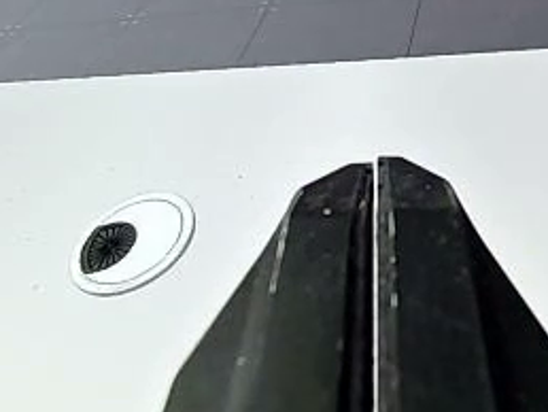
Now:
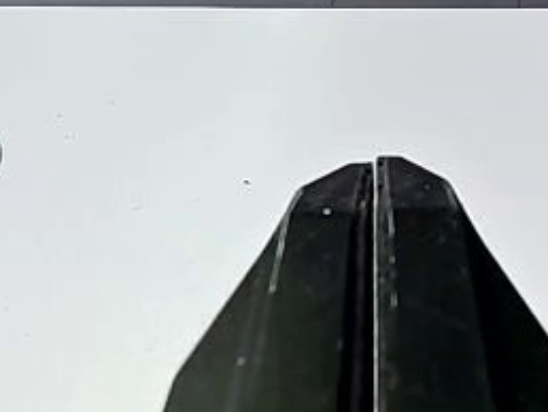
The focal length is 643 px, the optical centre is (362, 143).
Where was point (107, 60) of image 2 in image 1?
[270, 121]
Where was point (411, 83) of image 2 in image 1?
out of view
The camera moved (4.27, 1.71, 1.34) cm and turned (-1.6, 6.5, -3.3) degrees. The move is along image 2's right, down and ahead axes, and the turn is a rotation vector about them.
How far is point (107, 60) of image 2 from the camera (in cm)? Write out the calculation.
In image 1: (270, 121)
Lens distortion: small
Without the rotation = (270, 121) rotated by (1.6, -6.5, 3.3) degrees = (196, 95)
Parallax in x = 196 - 107 = 89 px
Pixels from centre = 196 - 362 = -166 px
Depth = (focal length * move right - pixels from centre * move ahead) / parallax = (643 * 4.27 - (-166) * 1.34) / 89 = (2745.61 - (-222.44)) / 89 = 2968.05 / 89 = 33.3 cm
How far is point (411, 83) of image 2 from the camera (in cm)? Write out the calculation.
In image 1: out of view, so can't triangulate
Depth by eye ~ 29.5 cm
